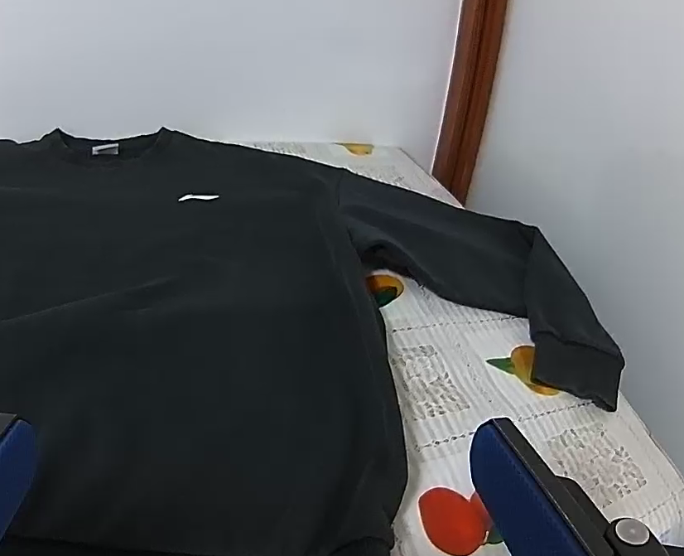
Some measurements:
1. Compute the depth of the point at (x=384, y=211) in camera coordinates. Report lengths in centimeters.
approx. 57.1 centimeters
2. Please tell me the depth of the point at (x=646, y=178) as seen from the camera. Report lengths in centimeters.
approx. 51.0 centimeters
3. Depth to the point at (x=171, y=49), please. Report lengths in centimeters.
approx. 62.3 centimeters
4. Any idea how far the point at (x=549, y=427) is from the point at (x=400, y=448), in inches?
approx. 6.0 inches
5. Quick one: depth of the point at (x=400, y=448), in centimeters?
approx. 30.5 centimeters
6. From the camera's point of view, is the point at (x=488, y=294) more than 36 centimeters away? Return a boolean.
true
